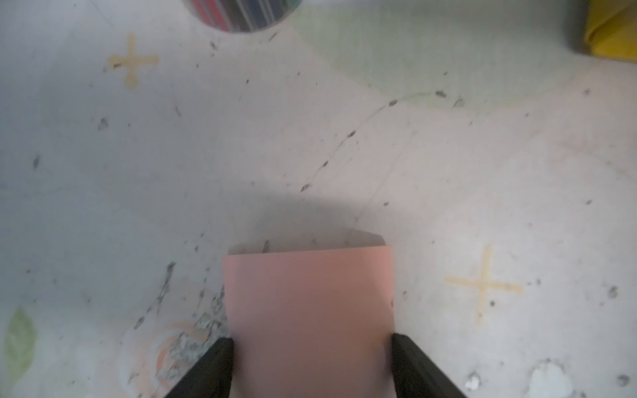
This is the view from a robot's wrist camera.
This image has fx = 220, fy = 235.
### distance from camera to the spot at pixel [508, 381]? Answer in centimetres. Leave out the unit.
9.5

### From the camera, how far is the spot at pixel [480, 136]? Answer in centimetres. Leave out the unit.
9.7

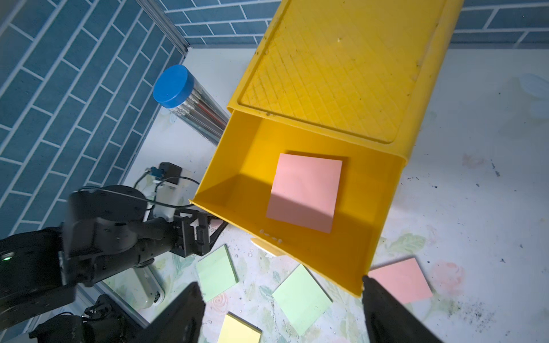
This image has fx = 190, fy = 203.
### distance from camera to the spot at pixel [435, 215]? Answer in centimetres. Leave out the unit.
31.6

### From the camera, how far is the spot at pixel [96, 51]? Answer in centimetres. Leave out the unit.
51.6

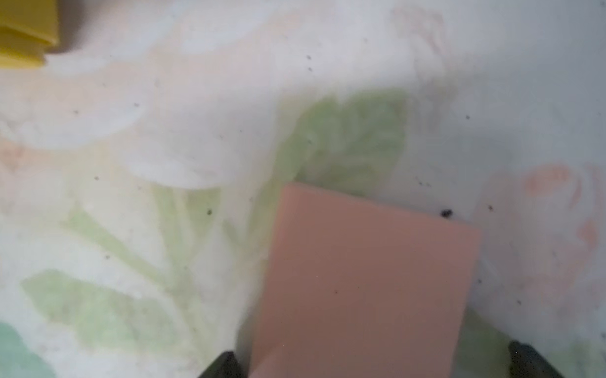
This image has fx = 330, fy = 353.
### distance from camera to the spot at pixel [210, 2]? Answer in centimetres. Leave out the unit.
9.3

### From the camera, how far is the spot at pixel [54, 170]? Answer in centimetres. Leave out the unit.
10.8

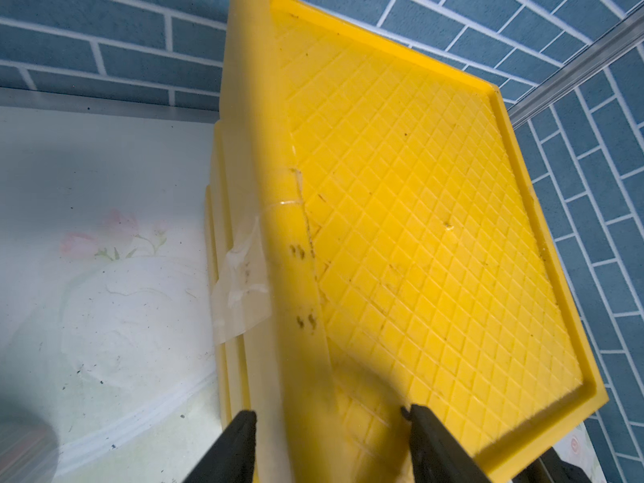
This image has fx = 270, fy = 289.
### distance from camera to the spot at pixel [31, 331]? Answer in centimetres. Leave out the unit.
22.4

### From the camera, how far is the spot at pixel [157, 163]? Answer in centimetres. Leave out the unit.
31.0

